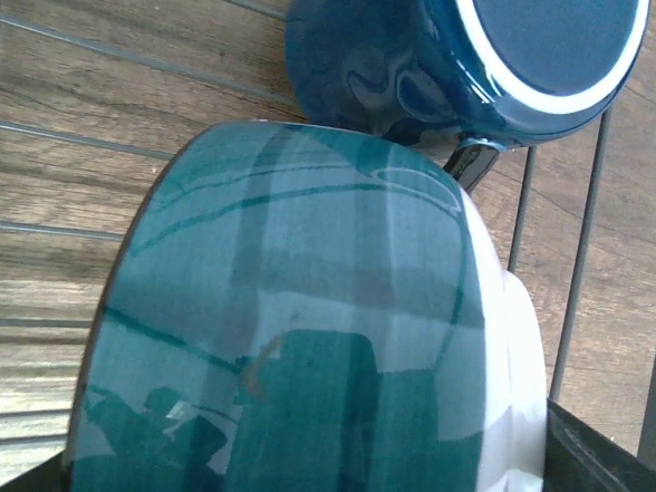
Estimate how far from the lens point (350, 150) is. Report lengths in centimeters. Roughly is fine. 8 cm.
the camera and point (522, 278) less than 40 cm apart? Yes.
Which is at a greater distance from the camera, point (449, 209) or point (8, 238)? Point (8, 238).
